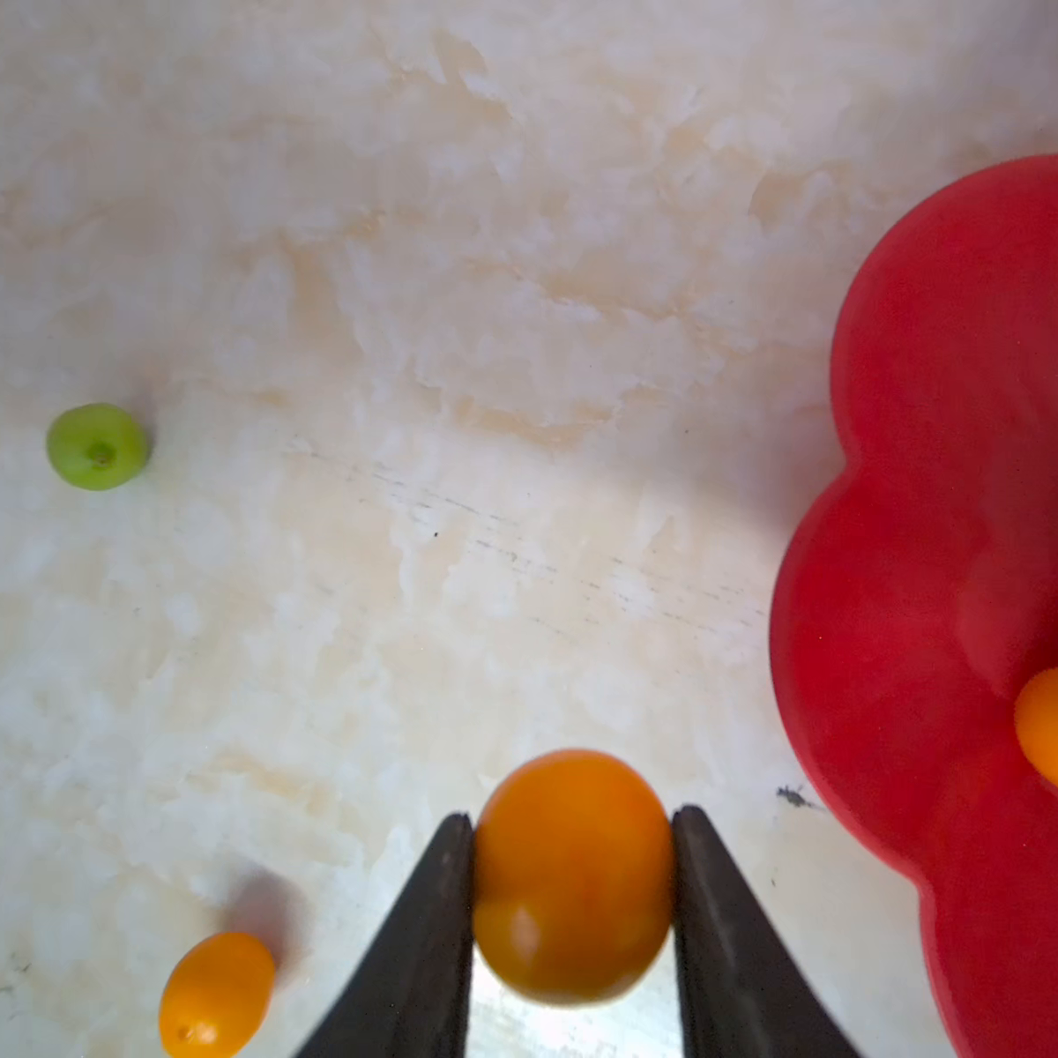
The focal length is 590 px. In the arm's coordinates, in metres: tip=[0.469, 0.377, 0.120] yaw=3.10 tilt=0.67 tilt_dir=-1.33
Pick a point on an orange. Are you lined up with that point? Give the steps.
Orange: at (576, 897)
Where the gripper would land if it went straight down: (568, 841)
Offset right in the picture ≈ 0.004 m
Offset up in the picture ≈ -0.001 m
Picture right, in the arm's axes = (cos(yaw), sin(yaw)) = (cos(3.10), sin(3.10)) = (-0.999, 0.042)
Picture up, in the arm's axes = (-sin(yaw), cos(yaw)) = (-0.042, -0.999)
Move = offset right × picture right + offset up × picture up = 0.004 × (-0.999, 0.042) + (-0.001) × (-0.042, -0.999) = (-0.004, 0.001) m
Goal = tip + move = (0.469, 0.377) + (-0.004, 0.001) = (0.465, 0.378) m
Length of the move = √((-0.004)² + 0.001²) = 0.004 m
Lined up (within 0.02 m)? 0.004 < 0.02, so yes
